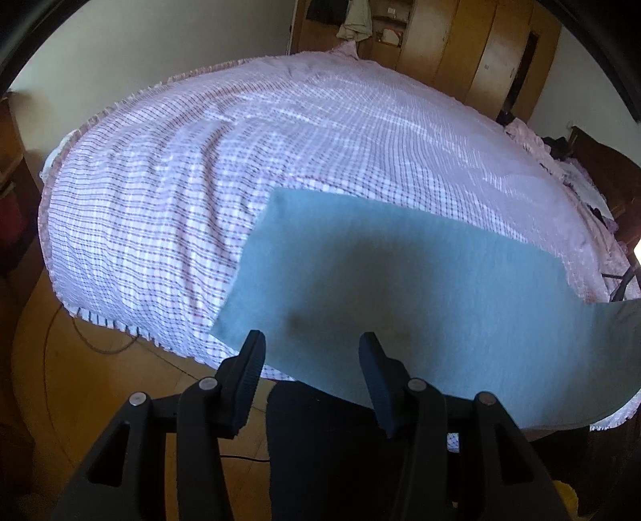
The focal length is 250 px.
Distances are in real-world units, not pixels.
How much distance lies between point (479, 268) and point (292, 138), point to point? 8.4 in
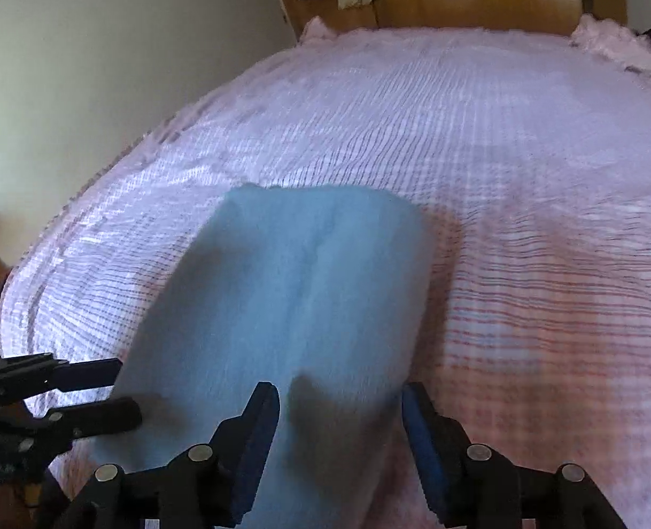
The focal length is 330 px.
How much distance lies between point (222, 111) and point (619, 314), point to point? 26.8 in
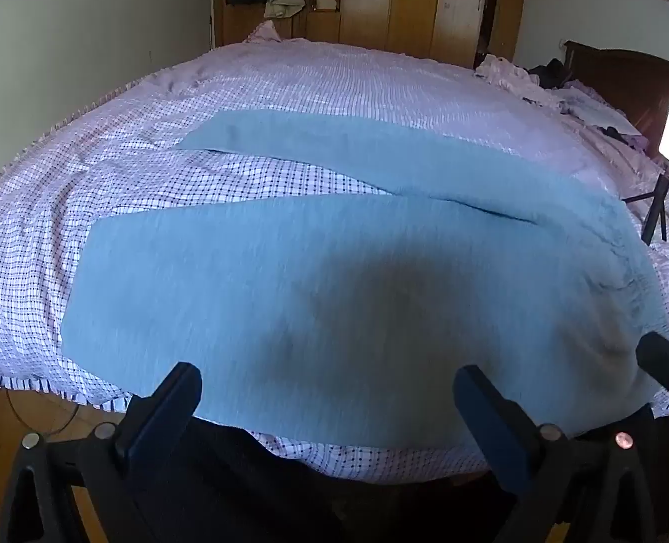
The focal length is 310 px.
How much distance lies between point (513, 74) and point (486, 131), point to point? 44.9 in
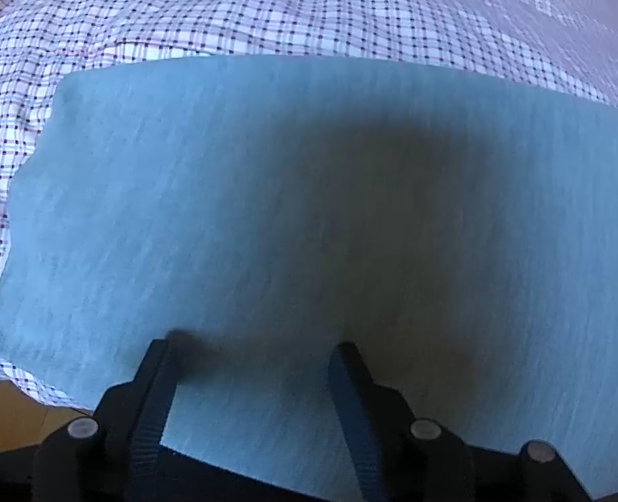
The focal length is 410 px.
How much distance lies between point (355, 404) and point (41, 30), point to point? 8.6 in
